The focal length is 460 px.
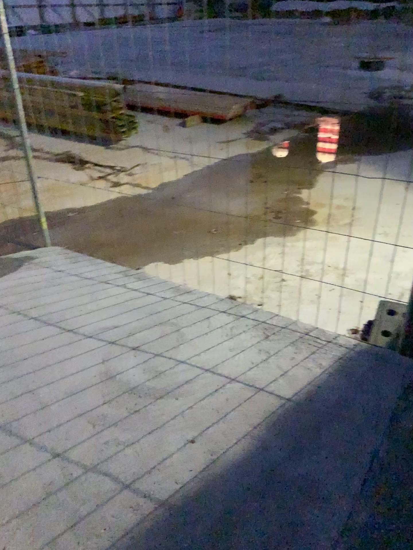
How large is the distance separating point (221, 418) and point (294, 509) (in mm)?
453

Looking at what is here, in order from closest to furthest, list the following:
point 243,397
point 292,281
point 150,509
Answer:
point 150,509, point 243,397, point 292,281

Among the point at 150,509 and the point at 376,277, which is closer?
the point at 150,509

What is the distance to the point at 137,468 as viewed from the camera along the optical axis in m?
1.65

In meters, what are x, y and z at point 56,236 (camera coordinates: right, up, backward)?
(-1.26, 0.28, -3.84)

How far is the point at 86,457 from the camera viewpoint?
1.71m

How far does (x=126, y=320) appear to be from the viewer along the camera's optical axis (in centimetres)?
247

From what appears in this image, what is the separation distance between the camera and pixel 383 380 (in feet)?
6.45

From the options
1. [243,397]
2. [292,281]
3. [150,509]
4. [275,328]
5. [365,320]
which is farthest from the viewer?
[292,281]

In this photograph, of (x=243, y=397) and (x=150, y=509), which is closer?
(x=150, y=509)

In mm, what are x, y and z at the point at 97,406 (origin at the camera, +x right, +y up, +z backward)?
(-461, -581, -1935)

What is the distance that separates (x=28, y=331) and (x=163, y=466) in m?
1.19

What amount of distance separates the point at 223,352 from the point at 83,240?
206cm

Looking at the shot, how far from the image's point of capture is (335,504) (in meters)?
1.49

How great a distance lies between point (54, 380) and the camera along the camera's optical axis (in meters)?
2.09

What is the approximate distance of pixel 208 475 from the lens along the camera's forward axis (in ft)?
5.29

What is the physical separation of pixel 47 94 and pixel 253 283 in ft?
5.90

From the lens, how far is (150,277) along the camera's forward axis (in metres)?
2.93

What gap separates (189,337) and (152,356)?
0.22 meters

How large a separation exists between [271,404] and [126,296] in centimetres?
114

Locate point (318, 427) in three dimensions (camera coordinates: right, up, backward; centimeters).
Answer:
(43, -61, -176)

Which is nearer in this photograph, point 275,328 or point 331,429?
point 331,429

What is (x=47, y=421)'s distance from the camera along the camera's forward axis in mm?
1882
